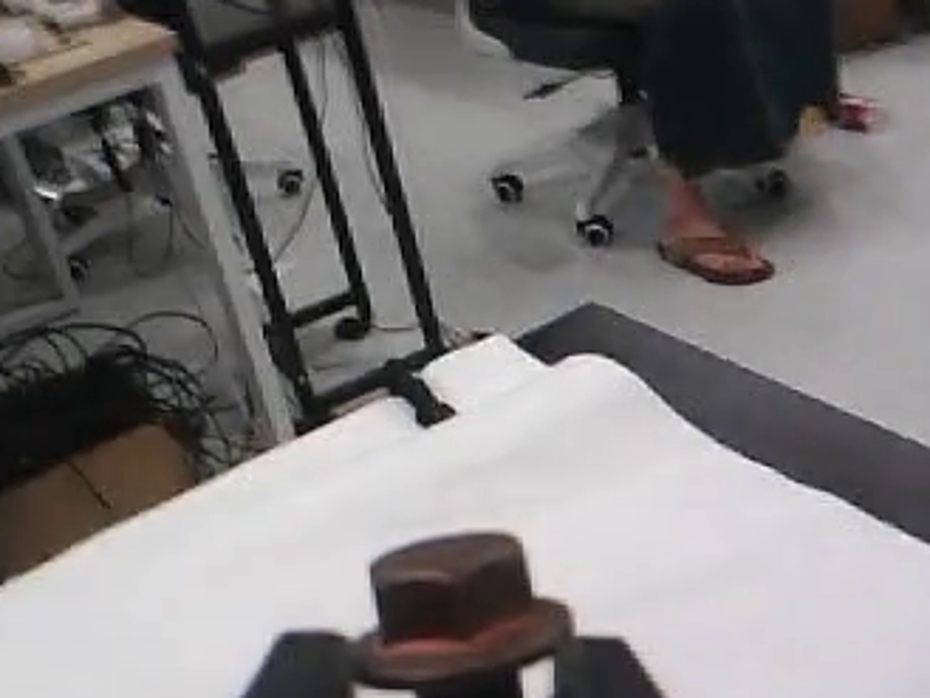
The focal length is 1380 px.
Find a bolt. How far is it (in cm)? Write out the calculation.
Location: (459, 586)
Endpoints: (376, 602), (526, 577)
Size in pixels = sqrt((526 - 376)**2 + (602 - 577)**2) = 152 px
Real size ~ 1.3 cm
Distance = focal length * real size / size in pixels = 1380 * 1.3 / 152 = 11.8 cm
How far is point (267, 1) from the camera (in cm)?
218.4
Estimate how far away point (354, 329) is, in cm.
265.5
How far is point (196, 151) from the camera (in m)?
1.977
